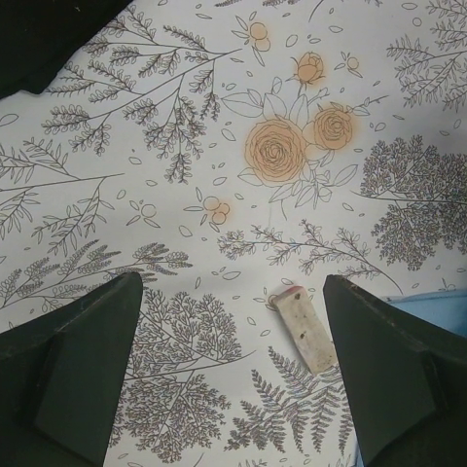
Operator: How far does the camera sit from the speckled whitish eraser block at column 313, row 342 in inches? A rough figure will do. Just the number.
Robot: 9
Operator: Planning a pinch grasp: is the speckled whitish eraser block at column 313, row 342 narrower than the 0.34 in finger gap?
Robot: No
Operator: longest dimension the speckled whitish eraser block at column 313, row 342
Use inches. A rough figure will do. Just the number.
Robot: 2
